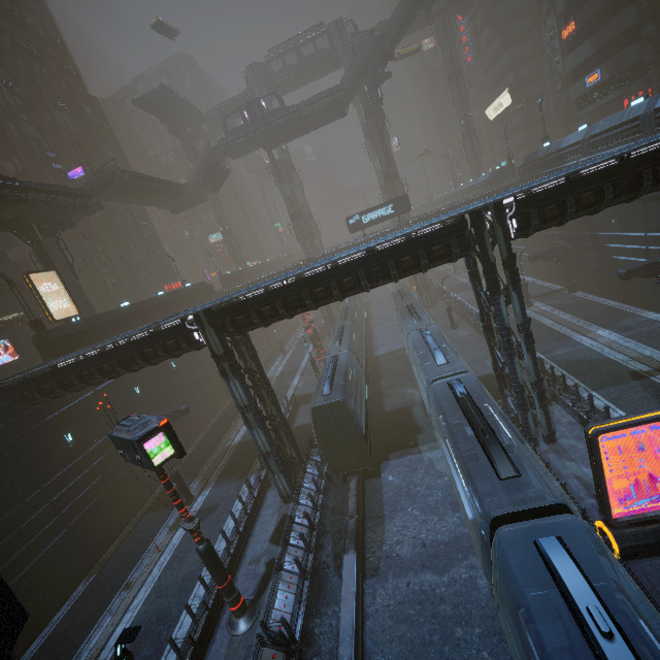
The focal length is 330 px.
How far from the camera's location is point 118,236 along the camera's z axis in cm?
4412

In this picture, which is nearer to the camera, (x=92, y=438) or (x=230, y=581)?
(x=230, y=581)

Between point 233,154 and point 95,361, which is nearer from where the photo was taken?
point 95,361

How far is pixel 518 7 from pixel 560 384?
2420 inches

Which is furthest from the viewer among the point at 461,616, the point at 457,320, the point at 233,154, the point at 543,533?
the point at 233,154

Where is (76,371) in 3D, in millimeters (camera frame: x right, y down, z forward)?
(-13845, 2284, 18047)

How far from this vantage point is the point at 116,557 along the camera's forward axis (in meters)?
20.0

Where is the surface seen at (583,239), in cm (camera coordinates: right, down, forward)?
(2243, -799, 2923)

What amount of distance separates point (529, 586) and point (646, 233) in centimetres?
2542

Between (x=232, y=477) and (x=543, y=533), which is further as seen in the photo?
(x=232, y=477)

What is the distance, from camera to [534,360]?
15227 millimetres

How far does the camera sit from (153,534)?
817 inches

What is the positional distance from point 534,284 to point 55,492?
4735 centimetres

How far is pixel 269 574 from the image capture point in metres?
15.1

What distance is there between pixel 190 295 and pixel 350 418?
1139 inches

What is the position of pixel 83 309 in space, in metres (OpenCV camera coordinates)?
(-21.44, -1.75, 28.64)

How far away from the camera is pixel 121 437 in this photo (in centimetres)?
1104

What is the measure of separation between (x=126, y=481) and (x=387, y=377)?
74.8 ft

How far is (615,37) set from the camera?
102ft

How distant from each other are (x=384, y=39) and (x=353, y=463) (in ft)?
157

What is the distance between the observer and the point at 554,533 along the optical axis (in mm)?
8078

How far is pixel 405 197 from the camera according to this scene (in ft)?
127

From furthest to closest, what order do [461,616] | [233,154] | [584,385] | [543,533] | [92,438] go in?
[233,154]
[92,438]
[584,385]
[461,616]
[543,533]
